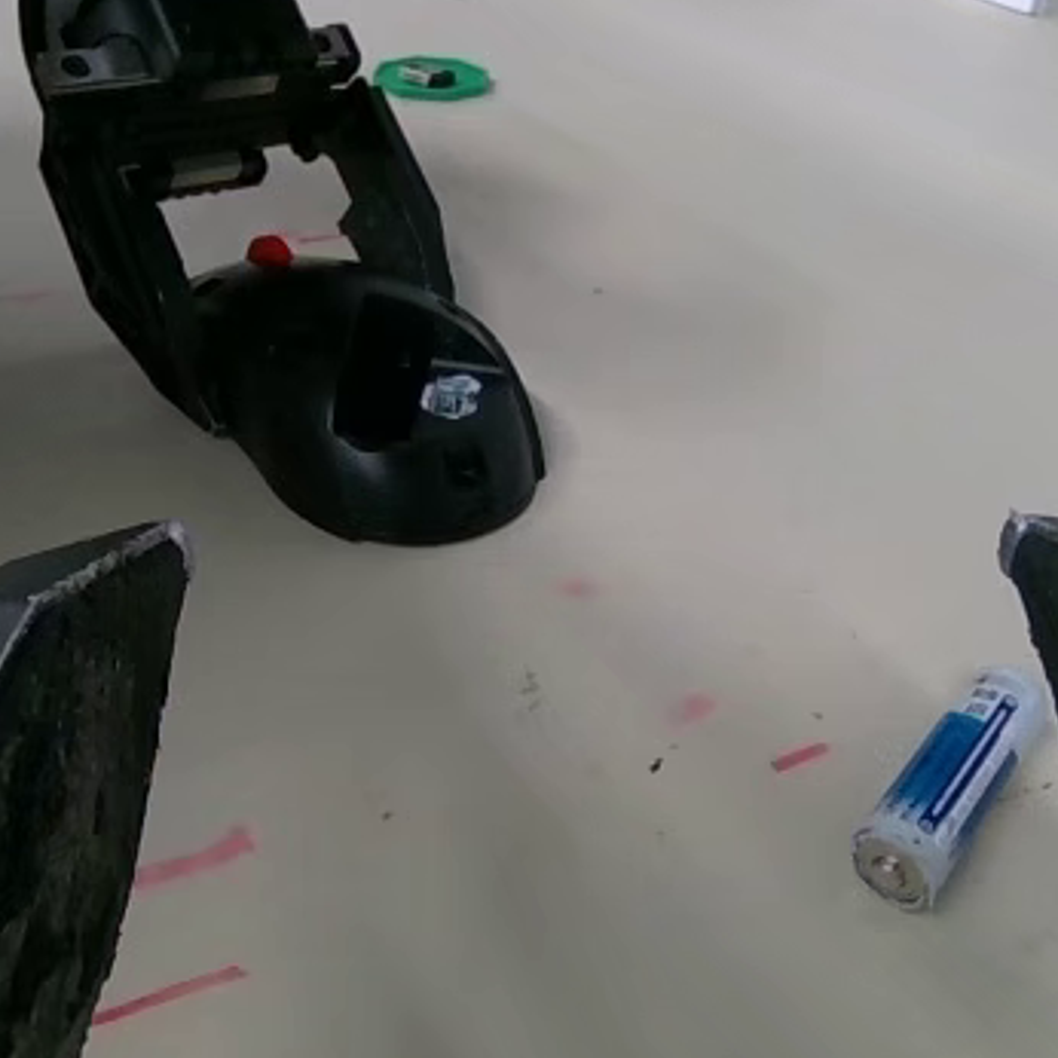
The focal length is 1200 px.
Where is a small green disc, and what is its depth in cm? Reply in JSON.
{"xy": [472, 81], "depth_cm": 49.1}
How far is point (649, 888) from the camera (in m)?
0.172
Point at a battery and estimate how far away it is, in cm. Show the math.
Pixel: (906, 845)
Edges: (912, 759), (990, 807)
Size in pixels = √((990 - 912)² + (807 - 759)²) = 92 px
Real size ≈ 1.3 cm
Distance = focal length × real size / size in pixels = 1200 × 1.3 / 92 = 17.0 cm
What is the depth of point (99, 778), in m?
0.080
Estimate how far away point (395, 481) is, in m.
0.235
